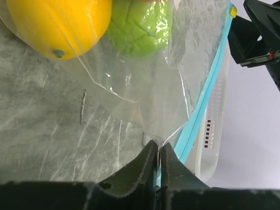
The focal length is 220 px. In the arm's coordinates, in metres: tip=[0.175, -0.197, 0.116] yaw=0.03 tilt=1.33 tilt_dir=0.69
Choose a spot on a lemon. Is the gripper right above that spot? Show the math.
Lemon: pixel (59, 12)
Spot straight below the gripper: (37, 130)
Offset right in the image: about -0.023 m (as if seen from straight overhead; perspective puts the point's pixel right of the landing spot)
Offset up in the image: about 0.082 m
Image right, in the arm's axes = (cos(yaw), sin(yaw)) = (cos(0.03), sin(0.03)) = (1.000, 0.030)
Image up, in the arm's axes = (-sin(yaw), cos(yaw)) = (-0.030, 1.000)
Move = offset right * image right + offset up * image up = -0.023 * (1.000, 0.030) + 0.082 * (-0.030, 1.000) = (-0.025, 0.081) m
Goal = tip + move = (0.175, -0.197) + (-0.025, 0.081) = (0.150, -0.116) m
Length of the move = sqrt((-0.025)^2 + 0.081^2) = 0.085 m
Lined up (within 0.02 m)? 0.085 >= 0.02, so no
